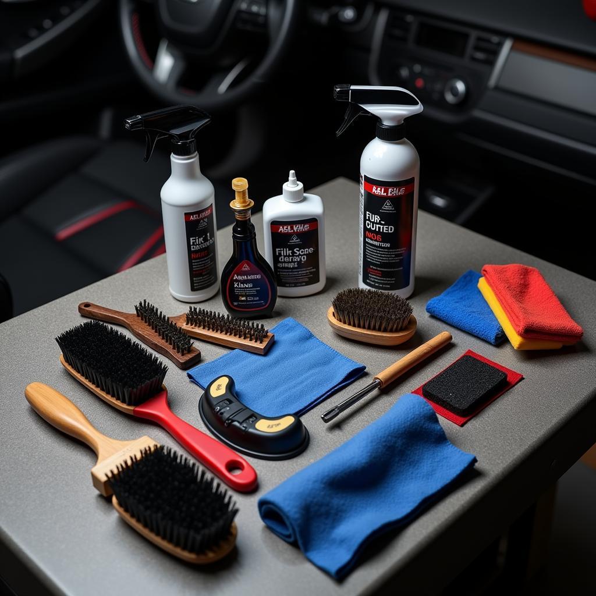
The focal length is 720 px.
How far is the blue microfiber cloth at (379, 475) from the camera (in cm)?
65.8
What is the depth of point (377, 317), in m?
0.869
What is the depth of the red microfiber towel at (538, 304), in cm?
88.5
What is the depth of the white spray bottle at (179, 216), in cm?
88.8
